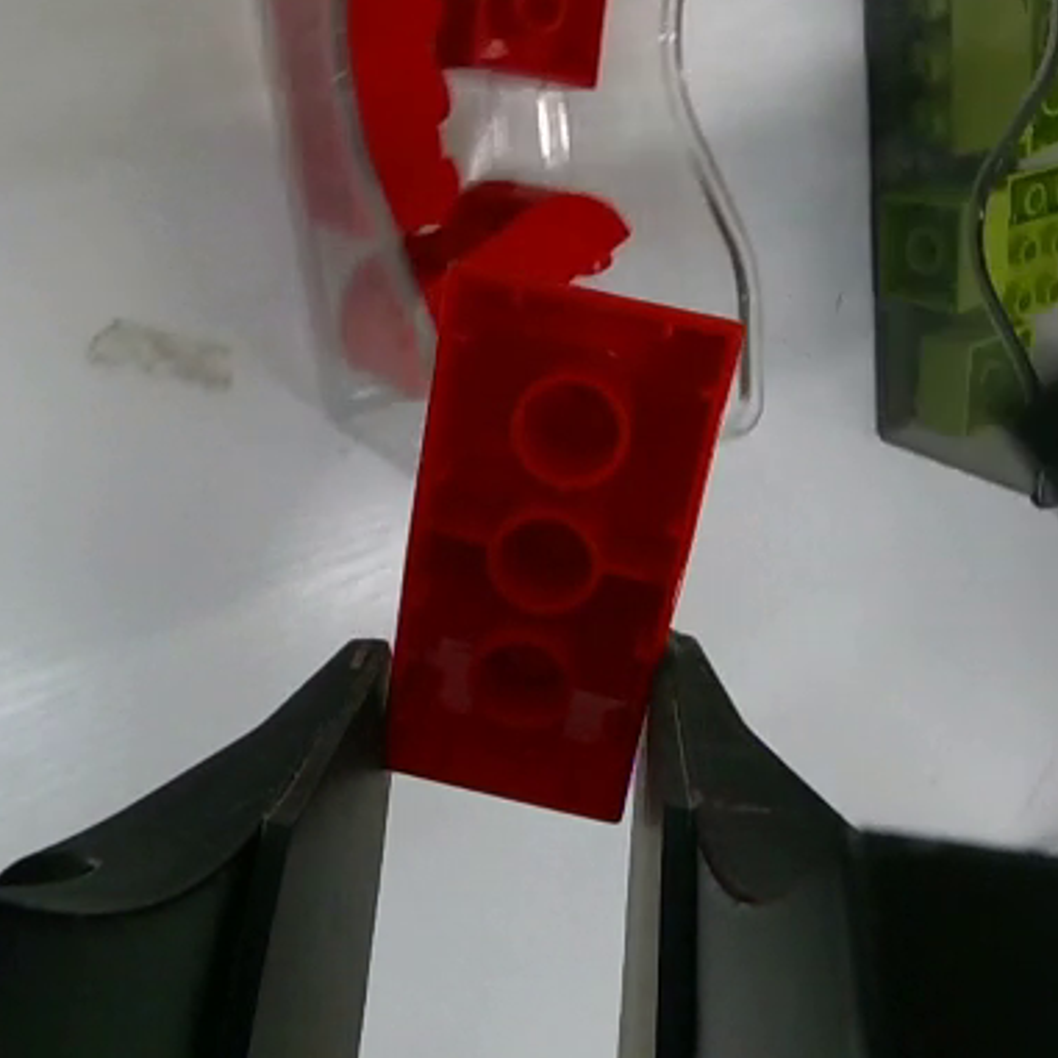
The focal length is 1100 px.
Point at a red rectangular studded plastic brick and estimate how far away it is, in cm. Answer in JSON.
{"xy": [576, 398], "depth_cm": 11.6}
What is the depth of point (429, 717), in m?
0.111
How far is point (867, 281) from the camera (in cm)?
33.7
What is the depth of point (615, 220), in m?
0.238
